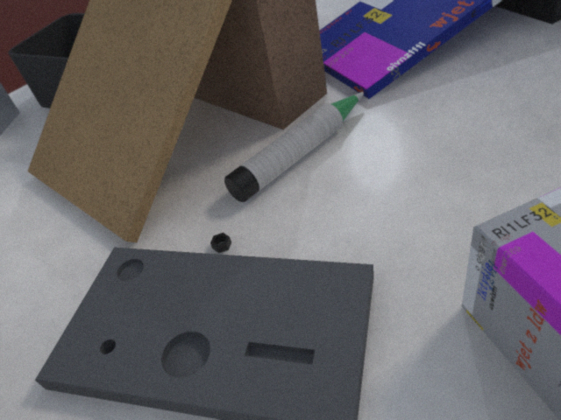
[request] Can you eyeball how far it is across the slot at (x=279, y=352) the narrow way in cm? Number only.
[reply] 0.7
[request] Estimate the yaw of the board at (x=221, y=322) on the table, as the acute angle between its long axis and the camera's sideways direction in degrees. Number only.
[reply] 13
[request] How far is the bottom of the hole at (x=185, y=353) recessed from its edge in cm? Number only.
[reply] 0.5
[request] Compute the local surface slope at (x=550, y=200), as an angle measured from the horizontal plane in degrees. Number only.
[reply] 0
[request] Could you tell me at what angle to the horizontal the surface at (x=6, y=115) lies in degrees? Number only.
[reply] 90
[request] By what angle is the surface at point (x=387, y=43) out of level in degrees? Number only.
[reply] 13
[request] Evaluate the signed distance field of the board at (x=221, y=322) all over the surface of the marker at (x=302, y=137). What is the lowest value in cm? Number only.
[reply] 4.4
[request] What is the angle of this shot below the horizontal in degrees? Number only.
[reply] 44
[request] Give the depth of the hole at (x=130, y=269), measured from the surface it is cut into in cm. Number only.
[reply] 0.3
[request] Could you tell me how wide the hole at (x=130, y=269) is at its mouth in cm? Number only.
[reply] 1.4
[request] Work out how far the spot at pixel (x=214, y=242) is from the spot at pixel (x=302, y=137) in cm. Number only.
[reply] 8.7
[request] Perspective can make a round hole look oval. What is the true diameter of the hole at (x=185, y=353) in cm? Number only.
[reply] 2.2
